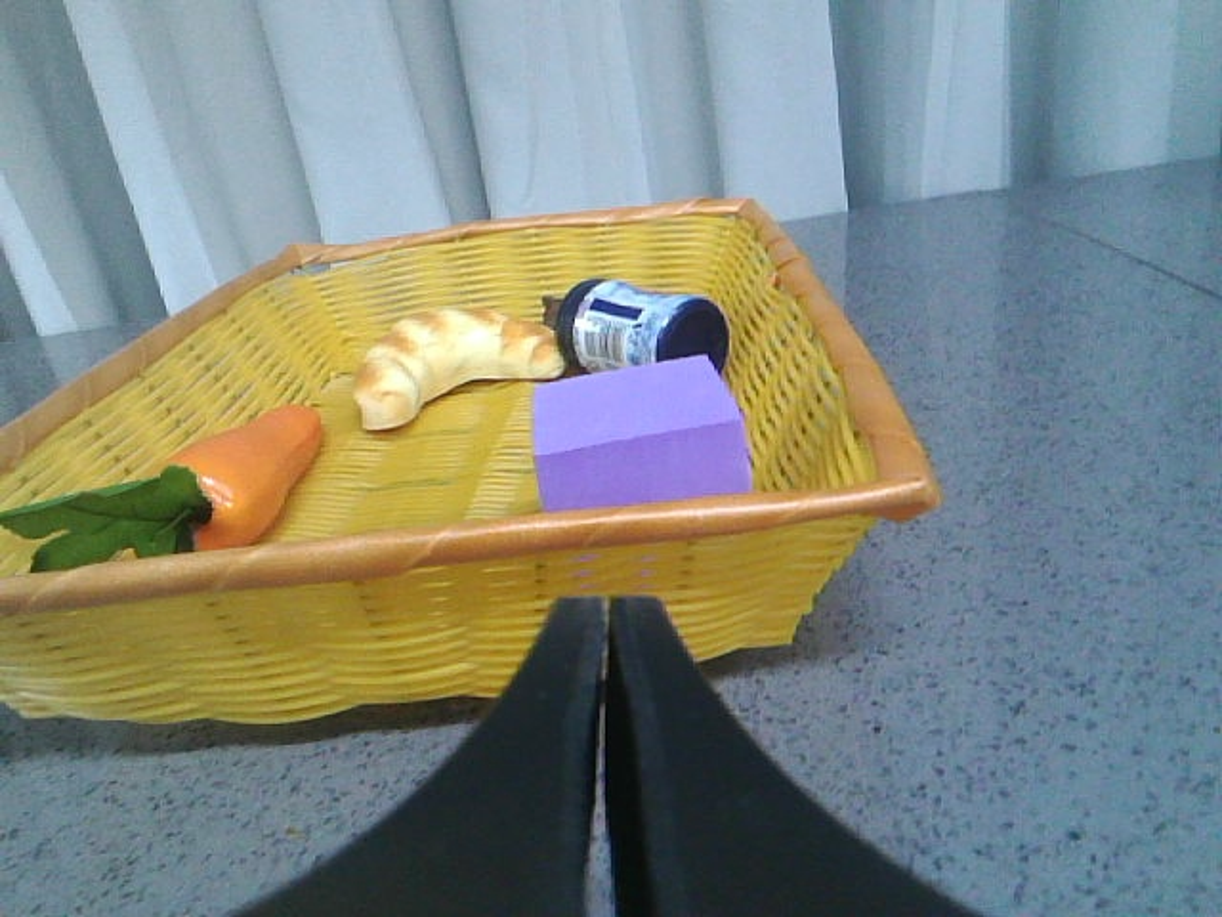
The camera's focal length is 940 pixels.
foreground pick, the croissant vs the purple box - the purple box
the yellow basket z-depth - 21.3 centimetres
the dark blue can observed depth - 44.7 centimetres
